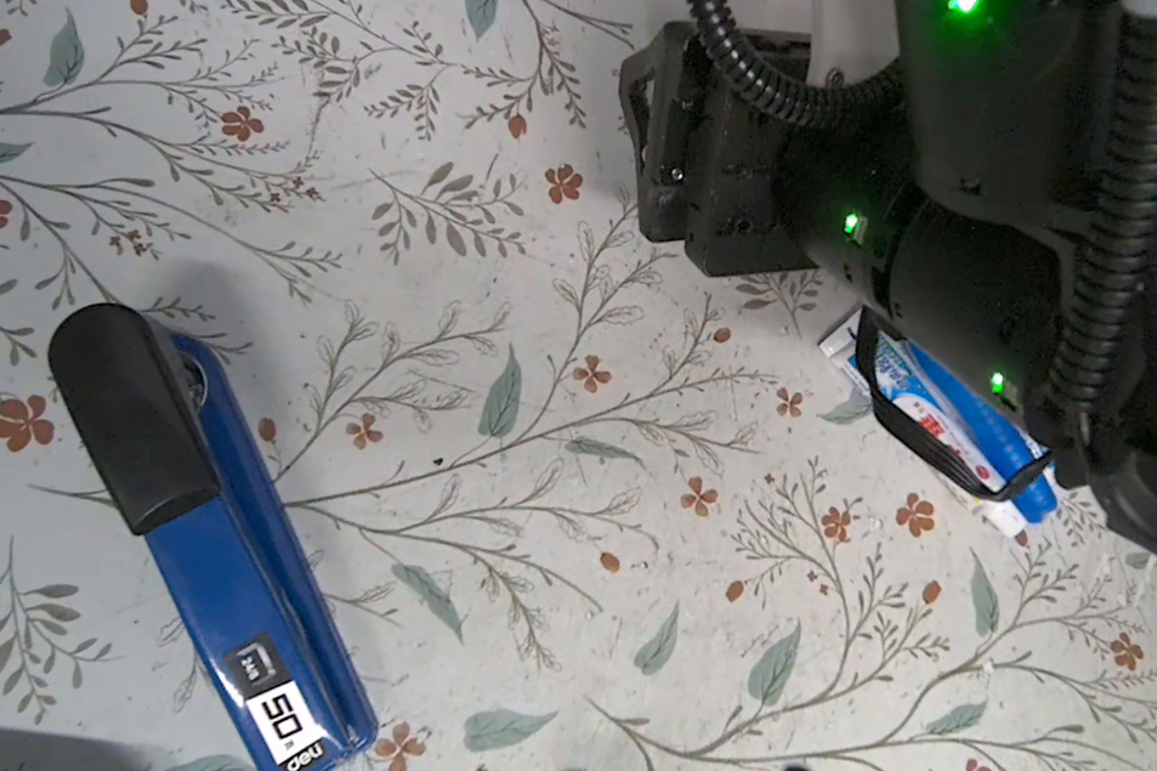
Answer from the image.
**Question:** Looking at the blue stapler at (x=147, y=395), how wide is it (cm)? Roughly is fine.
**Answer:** 4 cm.

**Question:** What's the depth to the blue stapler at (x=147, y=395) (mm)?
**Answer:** 236 mm.

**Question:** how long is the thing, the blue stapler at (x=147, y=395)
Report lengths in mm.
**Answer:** 144 mm.

